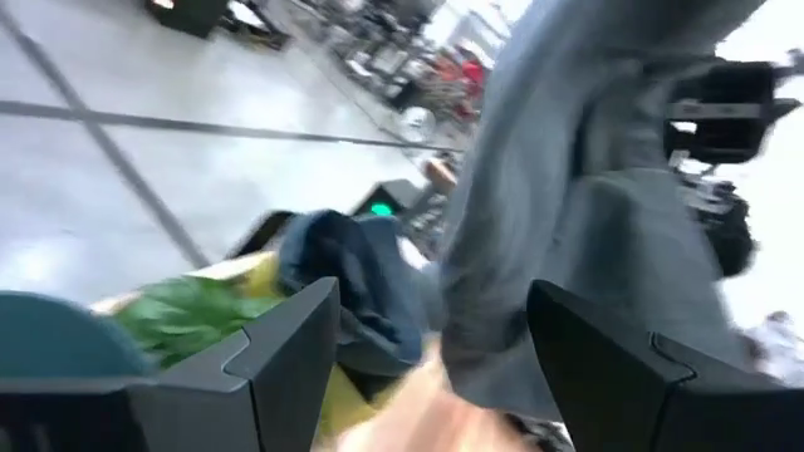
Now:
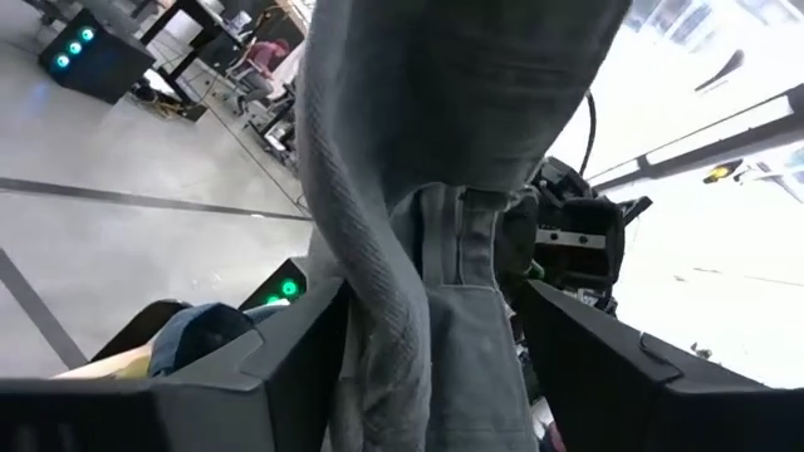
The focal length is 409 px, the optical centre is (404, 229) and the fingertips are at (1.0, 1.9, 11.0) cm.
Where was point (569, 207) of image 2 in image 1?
[716, 74]
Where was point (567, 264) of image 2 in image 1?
[706, 140]
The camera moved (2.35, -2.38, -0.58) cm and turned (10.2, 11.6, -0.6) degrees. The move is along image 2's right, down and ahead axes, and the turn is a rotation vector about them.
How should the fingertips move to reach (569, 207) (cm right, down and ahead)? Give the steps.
In image 1: (716, 74)
Lens distortion: too large to triangulate
Depth by eye: about 30.2 cm
Right of the camera = (x - centre x) * depth / focal length = (569 - 404) * 30.2 / 409 = 12.2 cm
Down from the camera = (y - centre y) * depth / focal length = (207 - 229) * 30.2 / 409 = -1.6 cm
Offset = (right, down, depth) - fingertips = (12.2, -1.6, 30.2) - (1.0, 1.9, 11.0) = (11.2, -3.5, 19.2) cm
Between the fingers? no
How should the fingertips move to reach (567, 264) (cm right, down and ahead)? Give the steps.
In image 1: (706, 140)
Lens distortion: too large to triangulate
Depth by eye: about 30.5 cm
Right of the camera = (x - centre x) * depth / focal length = (567 - 404) * 30.5 / 409 = 12.2 cm
Down from the camera = (y - centre y) * depth / focal length = (264 - 229) * 30.5 / 409 = 2.6 cm
Offset = (right, down, depth) - fingertips = (12.2, 2.6, 30.5) - (1.0, 1.9, 11.0) = (11.2, 0.7, 19.5) cm
Between the fingers? no
